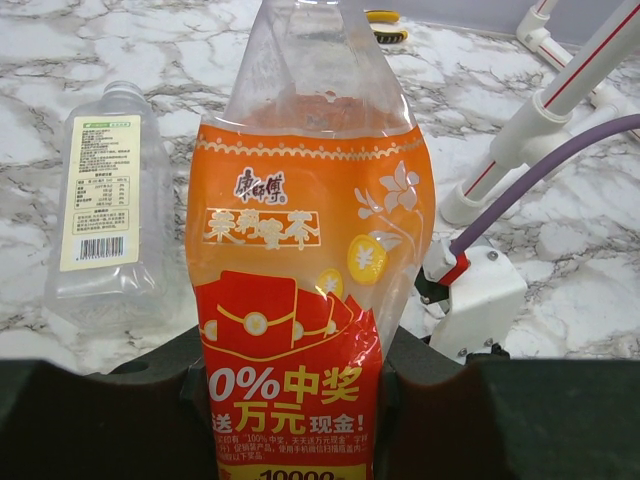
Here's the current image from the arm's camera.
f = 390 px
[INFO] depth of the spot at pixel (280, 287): 7.3 cm
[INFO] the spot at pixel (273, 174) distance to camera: 7.6 cm
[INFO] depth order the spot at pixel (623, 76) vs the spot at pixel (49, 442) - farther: The spot at pixel (623, 76)
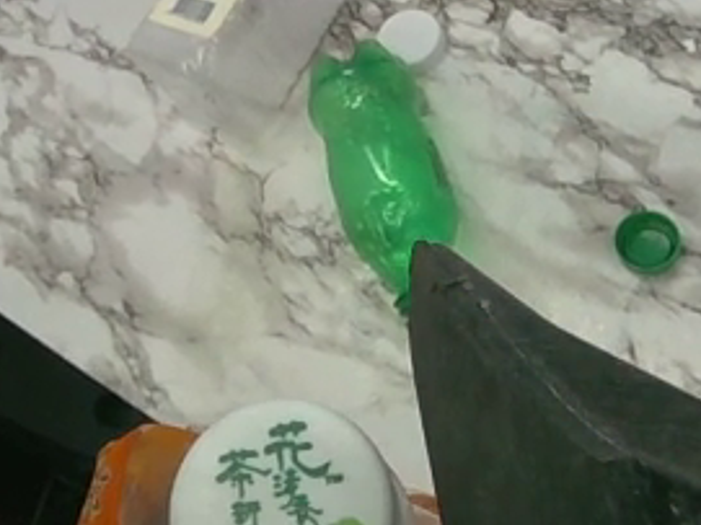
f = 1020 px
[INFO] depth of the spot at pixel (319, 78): 55.4 cm
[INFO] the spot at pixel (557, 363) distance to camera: 10.0 cm
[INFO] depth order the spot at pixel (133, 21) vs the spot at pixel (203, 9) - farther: The spot at pixel (133, 21)
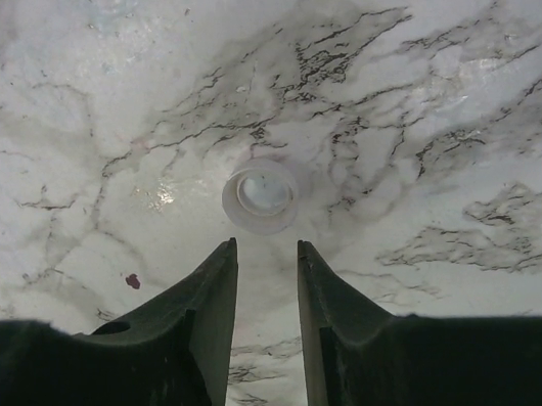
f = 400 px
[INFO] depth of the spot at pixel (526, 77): 13.3 cm
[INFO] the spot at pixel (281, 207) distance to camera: 17.1 cm
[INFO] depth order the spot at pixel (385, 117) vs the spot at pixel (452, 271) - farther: The spot at pixel (452, 271)
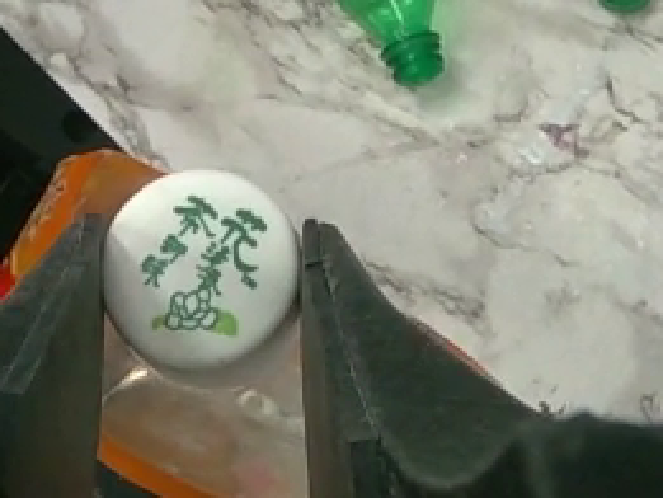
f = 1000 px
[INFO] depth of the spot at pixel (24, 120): 23.5 cm
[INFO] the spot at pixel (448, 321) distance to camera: 51.2 cm
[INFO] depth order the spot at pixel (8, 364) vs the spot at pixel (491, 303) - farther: The spot at pixel (491, 303)
